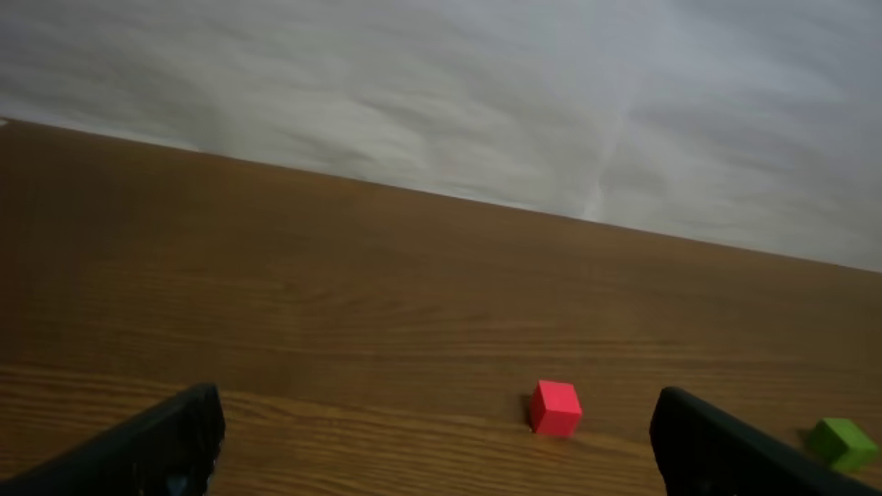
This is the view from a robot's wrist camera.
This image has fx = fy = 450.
**Question:** Taking x to grow rightward, would the offset dx = x_object - x_centre for the green cube at (837, 441) be negative or positive?
**Answer:** Positive

**Question:** Would pushing the green cube at (837, 441) toward the red cube at (556, 411) send it rightward in this image?
**Answer:** No

**Question:** Were the red cube at (556, 411) dragged directly away from the gripper, would it drift left or right in this view?
**Answer:** Right

